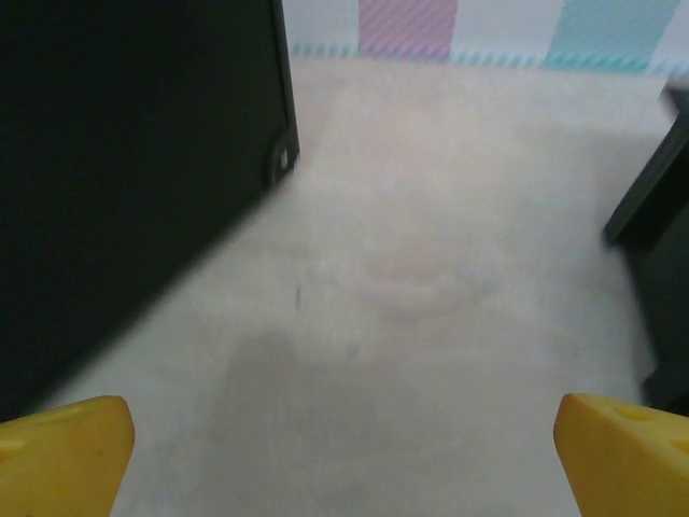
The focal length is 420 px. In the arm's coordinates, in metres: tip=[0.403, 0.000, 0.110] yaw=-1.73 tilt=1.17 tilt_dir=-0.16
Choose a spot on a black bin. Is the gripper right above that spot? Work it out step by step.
Black bin: at (660, 215)
Going straight down, the gripper lands at: (342, 506)
Gap right in the picture ≈ 0.156 m
Gap up in the picture ≈ 0.114 m
Picture right, in the arm's axes = (cos(yaw), sin(yaw)) = (cos(-1.73), sin(-1.73)) = (-0.159, -0.987)
Picture up, in the arm's axes = (-sin(yaw), cos(yaw)) = (0.987, -0.159)
Move = gap right × picture right + gap up × picture up = 0.156 × (-0.159, -0.987) + 0.114 × (0.987, -0.159) = (0.088, -0.172) m
New position = tip + move = (0.403, 0.000) + (0.088, -0.172) = (0.491, -0.172) m
Length of the move = √(0.088² + (-0.172)²) = 0.193 m
Lined up (within 0.02 m)? 0.193 ≥ 0.02, so no
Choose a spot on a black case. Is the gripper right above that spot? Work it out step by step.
Black case: at (129, 162)
Going straight down, the gripper lands at: (342, 506)
Gap right in the picture ≈ -0.081 m
Gap up in the picture ≈ 0.100 m
Picture right, in the arm's axes = (cos(yaw), sin(yaw)) = (cos(-1.73), sin(-1.73)) = (-0.159, -0.987)
Picture up, in the arm's axes = (-sin(yaw), cos(yaw)) = (0.987, -0.159)
Move = gap right × picture right + gap up × picture up = -0.081 × (-0.159, -0.987) + 0.100 × (0.987, -0.159) = (0.112, 0.064) m
New position = tip + move = (0.403, 0.000) + (0.112, 0.064) = (0.515, 0.064) m
Length of the move = √(0.112² + 0.064²) = 0.129 m
Lined up (within 0.02 m)? 0.129 ≥ 0.02, so no
